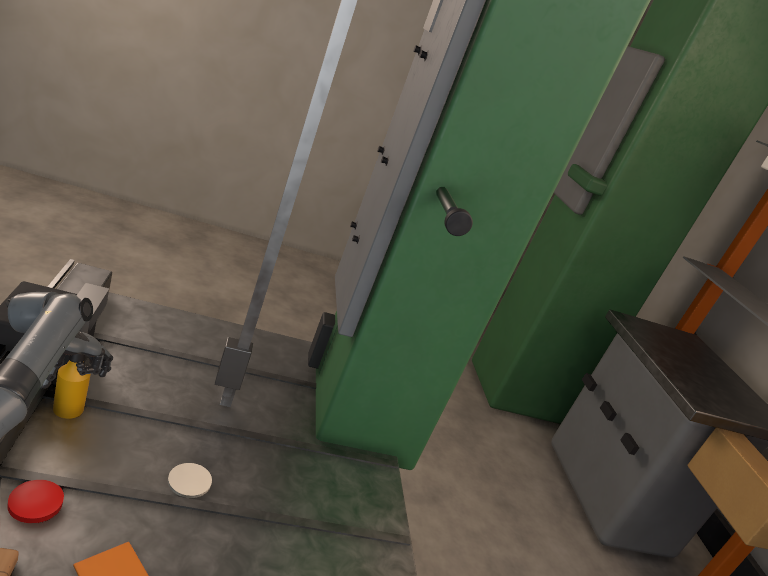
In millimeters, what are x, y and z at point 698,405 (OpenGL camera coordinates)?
(1411, -527, -2716)

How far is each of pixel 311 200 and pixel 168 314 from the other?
2.942 m

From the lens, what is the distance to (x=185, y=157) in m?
4.558

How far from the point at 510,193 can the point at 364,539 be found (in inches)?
35.41

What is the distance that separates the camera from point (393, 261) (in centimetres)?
147.0

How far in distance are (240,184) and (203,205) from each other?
344mm

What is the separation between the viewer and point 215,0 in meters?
4.084

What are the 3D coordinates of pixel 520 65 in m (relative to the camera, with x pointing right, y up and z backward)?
(0.289, 0.471, -1.281)

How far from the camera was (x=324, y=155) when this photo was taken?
465.6cm

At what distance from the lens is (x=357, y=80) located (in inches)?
173.99

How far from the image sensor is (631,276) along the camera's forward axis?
353.5cm

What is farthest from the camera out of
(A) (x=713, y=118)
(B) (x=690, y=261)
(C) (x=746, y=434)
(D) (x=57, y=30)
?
(D) (x=57, y=30)

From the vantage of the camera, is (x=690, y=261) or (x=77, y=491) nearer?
(x=77, y=491)

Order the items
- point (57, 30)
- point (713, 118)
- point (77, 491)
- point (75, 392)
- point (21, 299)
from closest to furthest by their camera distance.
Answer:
1. point (21, 299)
2. point (77, 491)
3. point (75, 392)
4. point (713, 118)
5. point (57, 30)

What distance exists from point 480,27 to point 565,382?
9.881 ft

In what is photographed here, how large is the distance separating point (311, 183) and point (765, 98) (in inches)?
118.82

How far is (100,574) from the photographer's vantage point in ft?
3.811

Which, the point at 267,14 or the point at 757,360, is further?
the point at 267,14

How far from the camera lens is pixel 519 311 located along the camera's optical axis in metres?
3.855

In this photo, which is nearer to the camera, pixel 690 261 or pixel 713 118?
pixel 713 118

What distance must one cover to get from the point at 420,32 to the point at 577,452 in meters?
3.008

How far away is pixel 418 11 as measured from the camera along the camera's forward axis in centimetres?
424.1

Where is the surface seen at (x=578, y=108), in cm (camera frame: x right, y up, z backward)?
(43.0, 39.6, -133.7)
